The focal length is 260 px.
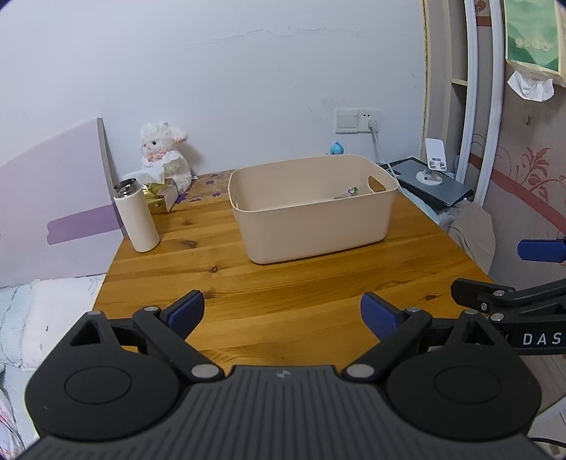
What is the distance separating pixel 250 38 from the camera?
0.641 metres

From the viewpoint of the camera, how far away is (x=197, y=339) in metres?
0.338

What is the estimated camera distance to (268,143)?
0.846m

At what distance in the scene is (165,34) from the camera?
574 mm

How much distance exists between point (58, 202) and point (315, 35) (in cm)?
103.9

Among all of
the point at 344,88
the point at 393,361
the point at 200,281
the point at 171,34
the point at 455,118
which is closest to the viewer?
the point at 393,361

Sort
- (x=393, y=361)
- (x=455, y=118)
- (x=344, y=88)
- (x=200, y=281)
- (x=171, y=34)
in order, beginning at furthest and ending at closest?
(x=455, y=118) > (x=344, y=88) > (x=171, y=34) > (x=200, y=281) > (x=393, y=361)

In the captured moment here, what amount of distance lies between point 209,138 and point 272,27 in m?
0.419

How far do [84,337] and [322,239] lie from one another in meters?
0.392

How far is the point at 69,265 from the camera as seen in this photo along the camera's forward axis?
2.546 feet

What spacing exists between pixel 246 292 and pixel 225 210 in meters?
0.284

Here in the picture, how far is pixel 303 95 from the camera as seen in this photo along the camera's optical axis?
0.776 metres

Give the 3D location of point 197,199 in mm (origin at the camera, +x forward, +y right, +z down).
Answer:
(708, -239, -88)

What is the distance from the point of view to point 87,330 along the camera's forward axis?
7.3cm

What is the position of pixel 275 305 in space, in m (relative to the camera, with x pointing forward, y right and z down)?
(0.385, -0.012, 0.112)

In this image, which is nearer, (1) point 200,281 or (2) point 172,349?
(2) point 172,349

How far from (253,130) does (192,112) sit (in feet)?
0.684

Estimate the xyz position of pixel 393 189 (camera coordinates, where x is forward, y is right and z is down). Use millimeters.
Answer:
(445, 201, -76)

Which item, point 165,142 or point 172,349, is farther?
point 165,142

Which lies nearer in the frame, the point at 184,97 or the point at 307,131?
the point at 184,97

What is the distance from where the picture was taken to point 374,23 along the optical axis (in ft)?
2.130

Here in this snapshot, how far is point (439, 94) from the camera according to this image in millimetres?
803

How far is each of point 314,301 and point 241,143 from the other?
2.037 ft
